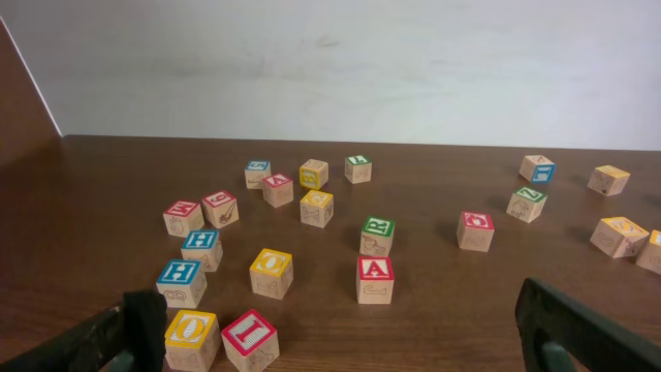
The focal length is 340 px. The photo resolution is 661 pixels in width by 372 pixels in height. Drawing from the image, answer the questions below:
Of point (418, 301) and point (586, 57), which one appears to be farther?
point (586, 57)

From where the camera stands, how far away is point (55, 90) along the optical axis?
2.003ft

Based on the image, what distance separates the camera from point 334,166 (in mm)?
538

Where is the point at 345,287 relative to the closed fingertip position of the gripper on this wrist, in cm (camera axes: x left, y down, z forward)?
(-1.5, 6.3, 22.5)

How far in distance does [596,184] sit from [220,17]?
62.0 centimetres

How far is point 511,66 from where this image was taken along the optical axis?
54.2 centimetres

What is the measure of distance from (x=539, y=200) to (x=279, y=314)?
33.0 centimetres

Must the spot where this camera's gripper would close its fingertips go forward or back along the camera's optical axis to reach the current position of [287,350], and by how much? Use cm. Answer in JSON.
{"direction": "forward", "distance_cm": 16.9}

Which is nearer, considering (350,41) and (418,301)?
(418,301)

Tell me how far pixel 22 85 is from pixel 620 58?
1.000 m

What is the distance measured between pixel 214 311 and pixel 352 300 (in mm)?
124

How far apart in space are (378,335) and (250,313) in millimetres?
106

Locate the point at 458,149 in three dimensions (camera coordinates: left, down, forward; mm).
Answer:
(-229, -67, 601)

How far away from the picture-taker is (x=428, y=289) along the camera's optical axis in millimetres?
319

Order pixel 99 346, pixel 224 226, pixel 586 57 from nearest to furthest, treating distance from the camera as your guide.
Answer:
pixel 99 346
pixel 224 226
pixel 586 57

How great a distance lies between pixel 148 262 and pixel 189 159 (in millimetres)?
248

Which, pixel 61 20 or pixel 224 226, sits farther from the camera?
pixel 61 20

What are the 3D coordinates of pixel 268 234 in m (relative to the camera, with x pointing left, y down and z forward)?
(0.072, 0.055, 0.389)

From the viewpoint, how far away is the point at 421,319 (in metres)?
0.290

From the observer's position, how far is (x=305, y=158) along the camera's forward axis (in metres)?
0.563

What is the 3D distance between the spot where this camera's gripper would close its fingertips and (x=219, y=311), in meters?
0.235

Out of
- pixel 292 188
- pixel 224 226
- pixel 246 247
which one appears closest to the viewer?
pixel 246 247

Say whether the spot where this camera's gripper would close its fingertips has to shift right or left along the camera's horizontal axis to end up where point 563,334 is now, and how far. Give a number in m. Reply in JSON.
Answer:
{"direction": "right", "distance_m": 0.052}

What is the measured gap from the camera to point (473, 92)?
1.861 feet

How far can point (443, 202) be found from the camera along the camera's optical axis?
0.452 metres

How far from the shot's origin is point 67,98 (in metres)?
0.618

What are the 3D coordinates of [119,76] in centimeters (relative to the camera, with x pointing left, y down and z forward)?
(37.6, -19.5, 59.1)
